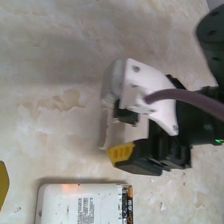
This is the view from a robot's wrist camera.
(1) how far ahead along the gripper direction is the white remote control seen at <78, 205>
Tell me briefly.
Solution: Approx. 3.7 inches.
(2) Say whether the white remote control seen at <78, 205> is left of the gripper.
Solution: yes
